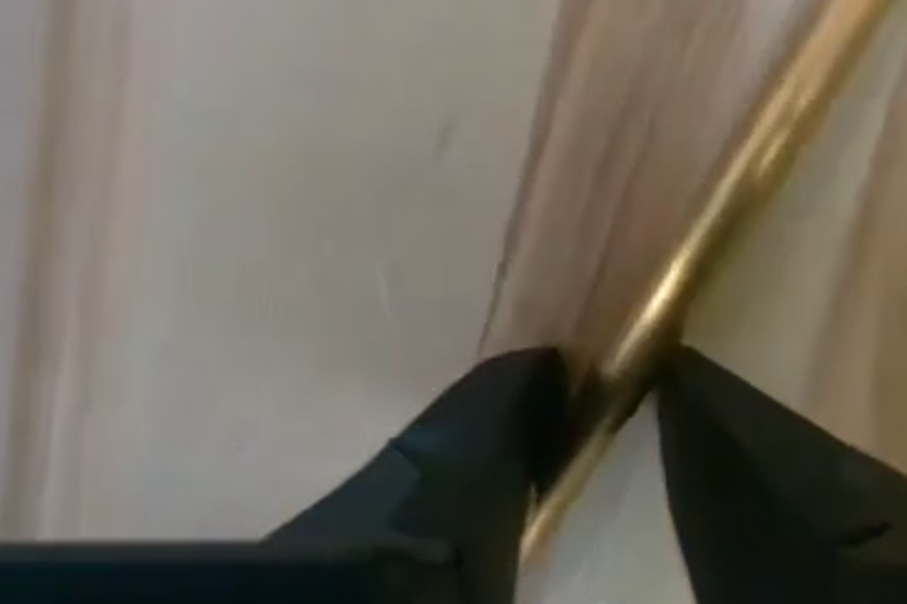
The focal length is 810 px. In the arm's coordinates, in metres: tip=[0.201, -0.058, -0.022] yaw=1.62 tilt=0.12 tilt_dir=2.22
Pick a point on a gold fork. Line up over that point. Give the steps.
Gold fork: pixel (783, 132)
Going straight down, the gripper lands at: (593, 376)
Error right in the image ≈ 0.021 m
Error up in the image ≈ 0.035 m
Image right, in the arm's axes = (cos(yaw), sin(yaw)) = (cos(1.62), sin(1.62)) = (-0.049, 0.999)
Image up, in the arm's axes = (-sin(yaw), cos(yaw)) = (-0.999, -0.049)
Move = error right × image right + error up × image up = 0.021 × (-0.049, 0.999) + 0.035 × (-0.999, -0.049) = (-0.036, 0.019) m
Goal = tip + move = (0.201, -0.058) + (-0.036, 0.019) = (0.165, -0.039) m
Distance to move = √((-0.036)² + 0.019²) = 0.041 m
Lined up already (within 0.02 m)? 0.041 ≥ 0.02, so no
